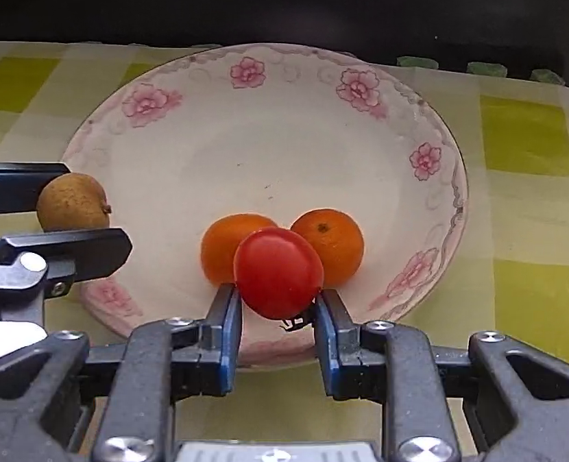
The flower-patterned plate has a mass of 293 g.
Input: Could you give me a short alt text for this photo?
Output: Robot grippers hold a red tomato and a small brown fruit near a floral plate with two orange fruits on it.
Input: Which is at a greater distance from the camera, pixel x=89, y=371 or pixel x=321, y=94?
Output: pixel x=321, y=94
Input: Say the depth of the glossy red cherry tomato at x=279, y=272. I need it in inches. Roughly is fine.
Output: 5 inches
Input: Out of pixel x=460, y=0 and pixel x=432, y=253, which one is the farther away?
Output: pixel x=460, y=0
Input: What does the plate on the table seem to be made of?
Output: It looks like glazed ceramic or porcelain.
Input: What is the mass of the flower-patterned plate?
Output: 293 g
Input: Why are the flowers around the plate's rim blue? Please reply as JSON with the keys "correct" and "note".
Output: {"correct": false, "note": "The flowers on the rim are pink, not blue."}
